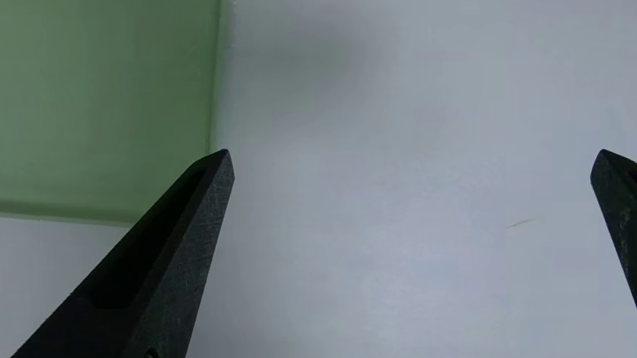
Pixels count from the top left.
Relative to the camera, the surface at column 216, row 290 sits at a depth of 30.2 cm.
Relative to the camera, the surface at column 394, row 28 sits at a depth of 28.8 cm.
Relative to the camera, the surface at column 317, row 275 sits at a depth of 30.2 cm.
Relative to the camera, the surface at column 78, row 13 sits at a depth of 28.3 cm.
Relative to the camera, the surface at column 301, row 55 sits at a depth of 28.9 cm.
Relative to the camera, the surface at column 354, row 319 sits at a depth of 30.5 cm.
